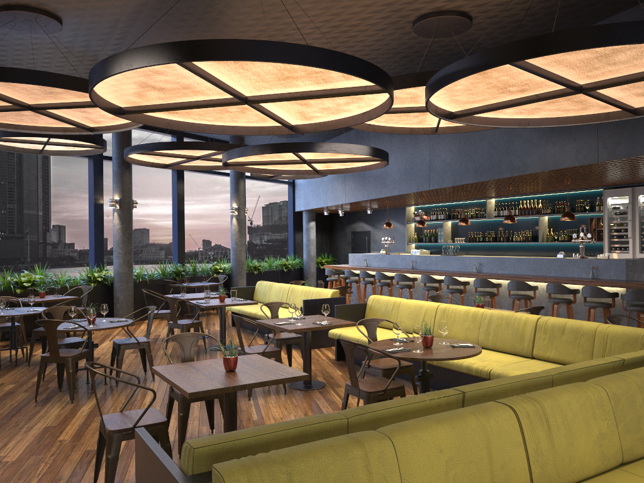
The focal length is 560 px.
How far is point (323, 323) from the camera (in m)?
6.48
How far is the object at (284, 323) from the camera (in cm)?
653.4
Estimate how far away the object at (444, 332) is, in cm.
517.1
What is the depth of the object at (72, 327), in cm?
643.0
